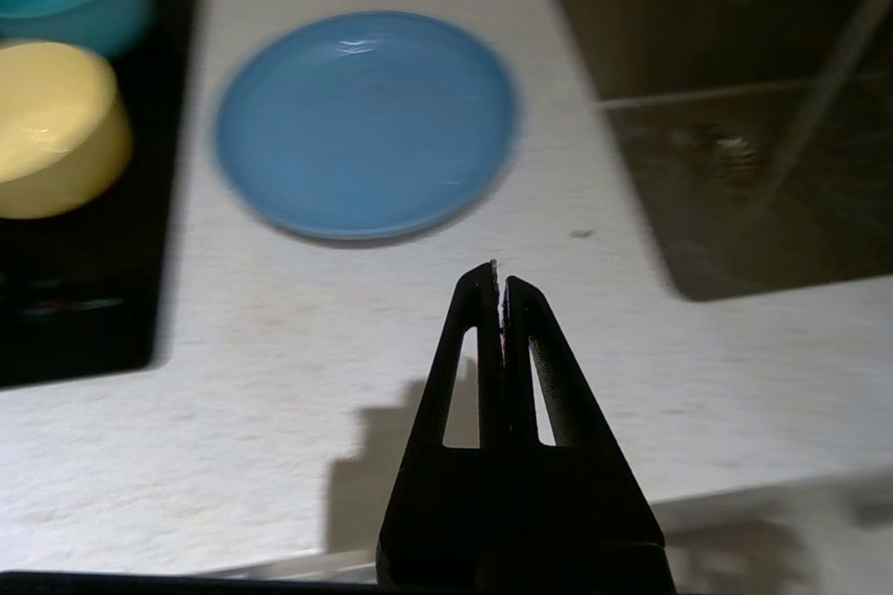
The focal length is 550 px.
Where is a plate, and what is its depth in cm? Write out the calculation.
Position in the image: (365, 126)
Opposite edges: (216, 126), (517, 126)
Size in the image = 517 - 216 = 301 px
True size ≈ 20.3 cm
Distance = focal length × true size / size in the image = 550 × 20.3 / 301 = 37.1 cm
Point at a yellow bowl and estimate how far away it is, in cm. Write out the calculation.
Position in the image: (14, 126)
Opposite edges: (18, 42), (18, 219)
Size in the image = 219 - 42 = 177 px
True size ≈ 11.4 cm
Distance = focal length × true size / size in the image = 550 × 11.4 / 177 = 35.4 cm
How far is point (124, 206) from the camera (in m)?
0.355
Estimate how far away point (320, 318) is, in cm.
30.9
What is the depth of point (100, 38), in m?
0.387
